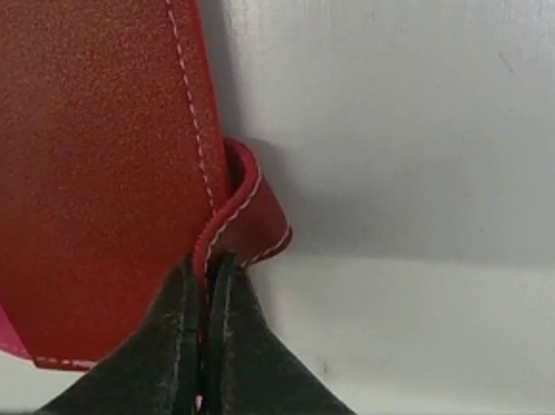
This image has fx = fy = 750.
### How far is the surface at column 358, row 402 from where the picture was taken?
~18.5 centimetres

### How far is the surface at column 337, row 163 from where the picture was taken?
~14.2 centimetres

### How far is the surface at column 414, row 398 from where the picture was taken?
~18.0 centimetres

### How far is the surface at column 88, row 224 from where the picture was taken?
~15.8 centimetres

